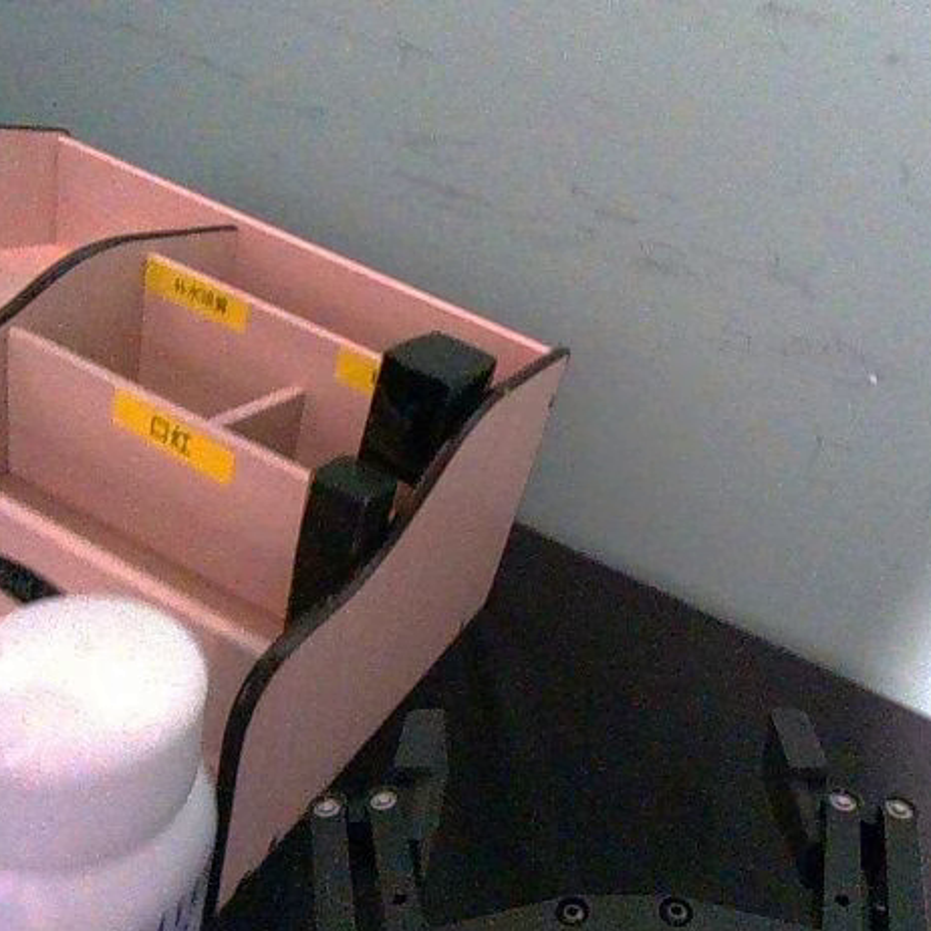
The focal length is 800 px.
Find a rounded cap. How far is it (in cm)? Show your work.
Position in the image: (71, 704)
Opposite edges: (69, 597), (69, 865)
Size in the image = 865 - 597 = 268 px
Real size ~ 3.9 cm
Depth = focal length * real size / size in the image = 800 * 3.9 / 268 = 11.6 cm
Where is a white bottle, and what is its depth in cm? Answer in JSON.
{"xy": [75, 805], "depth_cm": 10.9}
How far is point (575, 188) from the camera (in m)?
0.404
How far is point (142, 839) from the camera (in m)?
0.122
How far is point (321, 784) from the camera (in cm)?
27.3
